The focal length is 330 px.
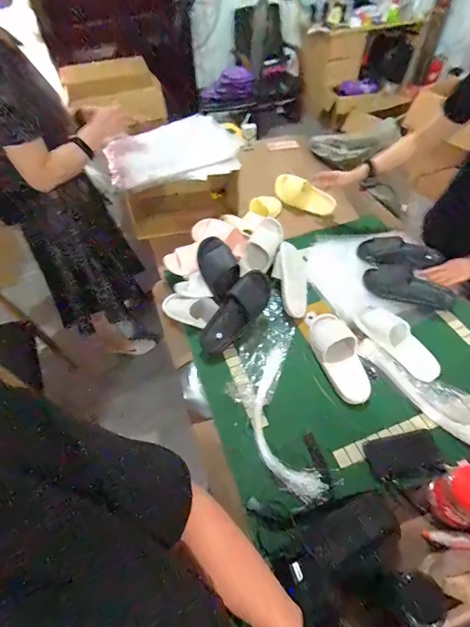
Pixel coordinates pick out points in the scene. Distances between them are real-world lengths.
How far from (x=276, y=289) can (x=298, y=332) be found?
181 millimetres

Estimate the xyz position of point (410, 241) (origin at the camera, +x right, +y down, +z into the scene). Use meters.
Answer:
(0.597, -0.244, 1.119)

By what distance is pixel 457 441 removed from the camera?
2.501 feet

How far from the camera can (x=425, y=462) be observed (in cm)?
73.2

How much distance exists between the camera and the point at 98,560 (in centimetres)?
35.8

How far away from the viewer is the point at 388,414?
0.835 m

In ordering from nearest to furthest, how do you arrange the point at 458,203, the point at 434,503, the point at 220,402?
the point at 434,503 < the point at 220,402 < the point at 458,203

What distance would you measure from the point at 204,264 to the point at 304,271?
13.62 inches

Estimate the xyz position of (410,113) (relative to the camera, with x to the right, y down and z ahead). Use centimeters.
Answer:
(109.7, -124.7, 205.1)

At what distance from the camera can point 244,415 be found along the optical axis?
82.0cm

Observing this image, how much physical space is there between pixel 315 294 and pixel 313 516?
0.629m

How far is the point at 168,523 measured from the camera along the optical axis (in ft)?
1.273

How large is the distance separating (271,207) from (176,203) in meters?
0.380

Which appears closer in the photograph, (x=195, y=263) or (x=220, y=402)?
(x=220, y=402)

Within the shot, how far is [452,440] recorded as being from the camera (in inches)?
30.07

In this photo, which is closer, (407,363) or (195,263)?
(407,363)

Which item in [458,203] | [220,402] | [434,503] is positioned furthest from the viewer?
[458,203]

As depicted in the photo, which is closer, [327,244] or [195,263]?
[195,263]

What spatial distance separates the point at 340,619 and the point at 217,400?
0.470 metres

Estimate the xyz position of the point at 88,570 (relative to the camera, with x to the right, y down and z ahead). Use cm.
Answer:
(-15.7, 27.6, 35.3)

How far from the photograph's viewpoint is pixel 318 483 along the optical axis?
712mm

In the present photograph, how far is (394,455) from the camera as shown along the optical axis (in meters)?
0.745

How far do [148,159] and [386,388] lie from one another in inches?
42.89
